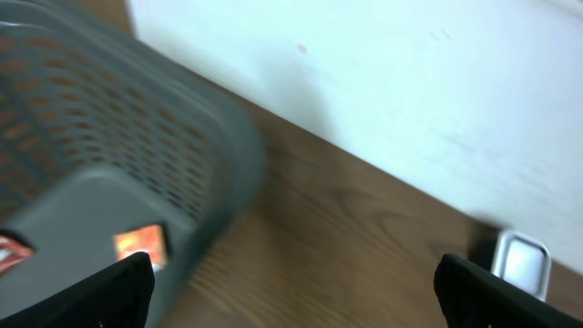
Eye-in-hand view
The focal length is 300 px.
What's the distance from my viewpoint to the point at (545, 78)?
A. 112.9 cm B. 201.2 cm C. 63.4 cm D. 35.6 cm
D. 35.6 cm
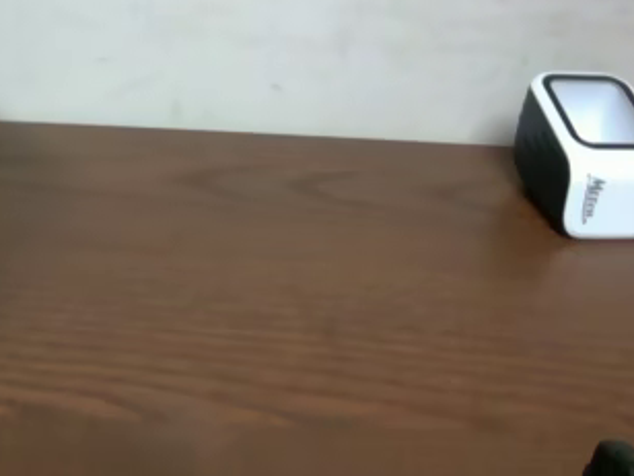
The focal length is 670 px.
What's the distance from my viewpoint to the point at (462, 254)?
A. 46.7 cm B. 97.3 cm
A. 46.7 cm
